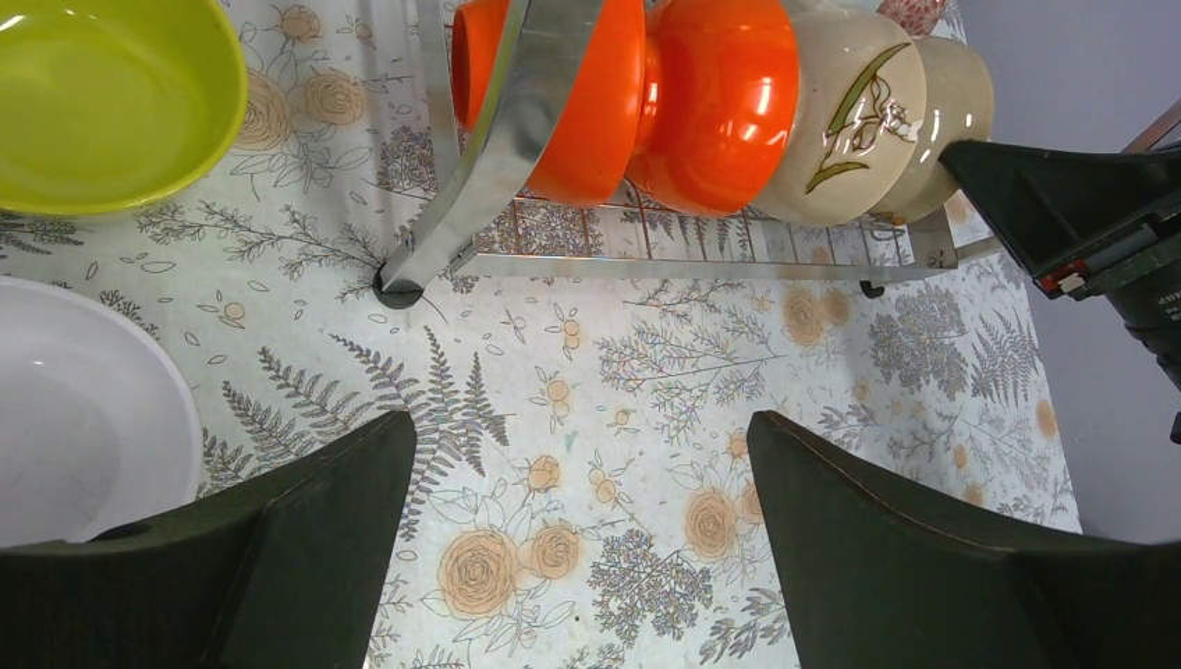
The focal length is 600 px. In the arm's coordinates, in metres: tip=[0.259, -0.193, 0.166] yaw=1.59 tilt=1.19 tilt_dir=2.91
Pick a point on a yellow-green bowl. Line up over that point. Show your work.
Yellow-green bowl: pixel (120, 68)
Going straight down, the gripper lands at: (411, 449)
Error right in the picture ≈ -0.130 m
Error up in the picture ≈ 0.143 m
Picture right, in the arm's axes = (cos(yaw), sin(yaw)) = (cos(1.59), sin(1.59)) = (-0.019, 1.000)
Picture up, in the arm's axes = (-sin(yaw), cos(yaw)) = (-1.000, -0.019)
Move = error right × picture right + error up × picture up = -0.130 × (-0.019, 1.000) + 0.143 × (-1.000, -0.019) = (-0.141, -0.133) m
New position = tip + move = (0.259, -0.193) + (-0.141, -0.133) = (0.118, -0.326) m
Distance to move = √((-0.141)² + (-0.133)²) = 0.194 m
Lined up to begin with (within 0.02 m)? 0.194 ≥ 0.02, so no
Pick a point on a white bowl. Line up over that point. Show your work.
White bowl: pixel (100, 425)
Going straight down, the gripper lands at: (411, 449)
Error right in the picture ≈ -0.114 m
Error up in the picture ≈ 0.003 m
Picture right, in the arm's axes = (cos(yaw), sin(yaw)) = (cos(1.59), sin(1.59)) = (-0.019, 1.000)
Picture up, in the arm's axes = (-sin(yaw), cos(yaw)) = (-1.000, -0.019)
Move = error right × picture right + error up × picture up = -0.114 × (-0.019, 1.000) + 0.003 × (-1.000, -0.019) = (-0.001, -0.114) m
New position = tip + move = (0.259, -0.193) + (-0.001, -0.114) = (0.258, -0.307) m
Distance to move = √((-0.001)² + (-0.114)²) = 0.114 m
Lined up to begin with (within 0.02 m)? 0.114 ≥ 0.02, so no
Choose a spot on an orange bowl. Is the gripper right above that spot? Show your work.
Orange bowl: pixel (575, 177)
Going straight down, the gripper lands at: (411, 449)
Error right in the picture ≈ 0.031 m
Error up in the picture ≈ 0.103 m
Picture right, in the arm's axes = (cos(yaw), sin(yaw)) = (cos(1.59), sin(1.59)) = (-0.019, 1.000)
Picture up, in the arm's axes = (-sin(yaw), cos(yaw)) = (-1.000, -0.019)
Move = error right × picture right + error up × picture up = 0.031 × (-0.019, 1.000) + 0.103 × (-1.000, -0.019) = (-0.104, 0.029) m
New position = tip + move = (0.259, -0.193) + (-0.104, 0.029) = (0.155, -0.164) m
Distance to move = √((-0.104)² + 0.029²) = 0.108 m
Lined up (within 0.02 m)? 0.108 ≥ 0.02, so no
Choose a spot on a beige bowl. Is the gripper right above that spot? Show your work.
Beige bowl: pixel (957, 114)
Going straight down, the gripper lands at: (411, 449)
Error right in the picture ≈ 0.237 m
Error up in the picture ≈ 0.178 m
Picture right, in the arm's axes = (cos(yaw), sin(yaw)) = (cos(1.59), sin(1.59)) = (-0.019, 1.000)
Picture up, in the arm's axes = (-sin(yaw), cos(yaw)) = (-1.000, -0.019)
Move = error right × picture right + error up × picture up = 0.237 × (-0.019, 1.000) + 0.178 × (-1.000, -0.019) = (-0.183, 0.234) m
New position = tip + move = (0.259, -0.193) + (-0.183, 0.234) = (0.076, 0.041) m
Distance to move = √((-0.183)² + 0.234²) = 0.297 m
Lined up (within 0.02 m)? 0.297 ≥ 0.02, so no
